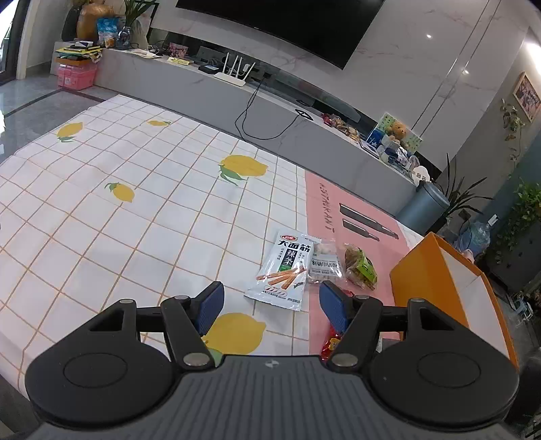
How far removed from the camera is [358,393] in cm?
4.9

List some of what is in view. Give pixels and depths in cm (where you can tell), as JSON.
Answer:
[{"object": "grey TV console", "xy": [236, 88], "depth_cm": 130.4}, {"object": "bin", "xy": [422, 206], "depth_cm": 145.4}, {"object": "clear white-label packet", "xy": [324, 262]}, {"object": "white spicy-stick packet", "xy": [286, 268], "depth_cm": 29.8}, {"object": "pink placemat", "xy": [338, 210], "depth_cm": 50.1}, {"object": "orange box", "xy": [432, 277], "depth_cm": 31.3}]

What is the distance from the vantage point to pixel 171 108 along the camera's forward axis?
4.571 feet

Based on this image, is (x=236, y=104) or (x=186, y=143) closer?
(x=186, y=143)

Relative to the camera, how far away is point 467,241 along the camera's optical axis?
1.88 m

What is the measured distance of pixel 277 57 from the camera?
4.488 ft

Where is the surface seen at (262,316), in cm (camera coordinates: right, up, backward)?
(-1.0, -9.6, -26.0)

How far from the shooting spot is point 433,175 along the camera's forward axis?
5.730 ft

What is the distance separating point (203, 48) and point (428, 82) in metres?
1.57

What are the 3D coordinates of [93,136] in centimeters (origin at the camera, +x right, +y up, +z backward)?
(-30.7, 15.7, -33.6)

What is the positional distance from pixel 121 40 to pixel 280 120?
128.9cm

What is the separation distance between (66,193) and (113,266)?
0.13 metres

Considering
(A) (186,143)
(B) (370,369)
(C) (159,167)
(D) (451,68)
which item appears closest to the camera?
(B) (370,369)

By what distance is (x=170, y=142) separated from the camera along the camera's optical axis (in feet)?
1.36

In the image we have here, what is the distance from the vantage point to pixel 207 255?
0.937 feet

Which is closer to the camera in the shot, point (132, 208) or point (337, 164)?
point (132, 208)

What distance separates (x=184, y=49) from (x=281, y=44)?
0.67 metres

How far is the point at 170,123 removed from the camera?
0.47 m
